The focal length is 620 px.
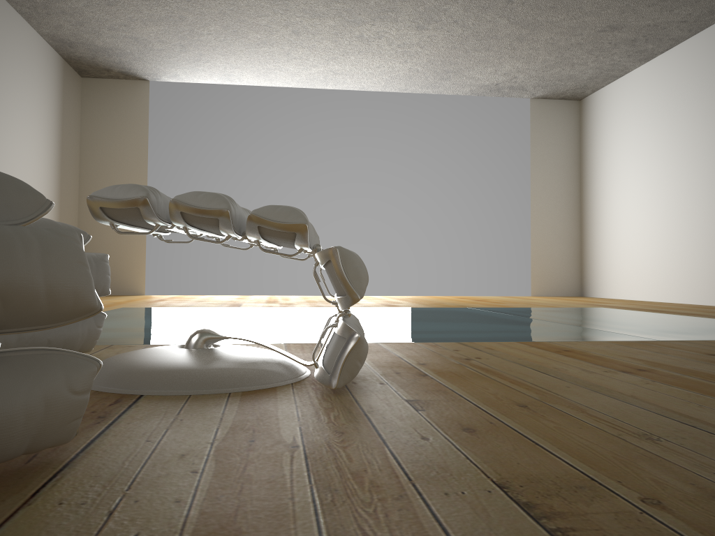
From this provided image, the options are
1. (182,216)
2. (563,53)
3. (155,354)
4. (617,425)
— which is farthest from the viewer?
(563,53)

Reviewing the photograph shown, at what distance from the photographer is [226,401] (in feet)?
3.85

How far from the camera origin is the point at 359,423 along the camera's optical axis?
1011mm

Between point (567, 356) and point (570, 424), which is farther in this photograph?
point (567, 356)

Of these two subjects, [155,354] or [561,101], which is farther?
[561,101]

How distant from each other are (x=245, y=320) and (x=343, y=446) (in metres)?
2.43

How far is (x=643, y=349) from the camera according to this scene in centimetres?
208

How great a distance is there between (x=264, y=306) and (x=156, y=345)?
258 cm

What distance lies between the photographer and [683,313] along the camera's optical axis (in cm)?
424

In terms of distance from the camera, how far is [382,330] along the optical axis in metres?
2.72

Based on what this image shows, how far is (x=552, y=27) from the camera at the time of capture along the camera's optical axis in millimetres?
5485

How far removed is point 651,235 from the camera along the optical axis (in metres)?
6.24

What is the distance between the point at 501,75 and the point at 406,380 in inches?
236

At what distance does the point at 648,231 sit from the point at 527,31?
2392mm

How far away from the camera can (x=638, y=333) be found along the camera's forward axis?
263 centimetres

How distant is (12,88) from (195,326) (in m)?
3.58

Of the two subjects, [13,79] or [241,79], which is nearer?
[13,79]

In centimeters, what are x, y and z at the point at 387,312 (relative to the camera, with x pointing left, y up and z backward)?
(-20, -41, -407)

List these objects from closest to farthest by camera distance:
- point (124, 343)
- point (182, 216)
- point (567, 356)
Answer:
point (182, 216)
point (567, 356)
point (124, 343)

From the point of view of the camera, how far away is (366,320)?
10.8ft

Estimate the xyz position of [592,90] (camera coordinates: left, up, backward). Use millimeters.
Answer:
(-2780, 1883, -7322)

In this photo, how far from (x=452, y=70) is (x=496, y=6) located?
1577 mm

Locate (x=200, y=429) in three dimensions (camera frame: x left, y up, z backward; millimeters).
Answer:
(245, -280, -963)
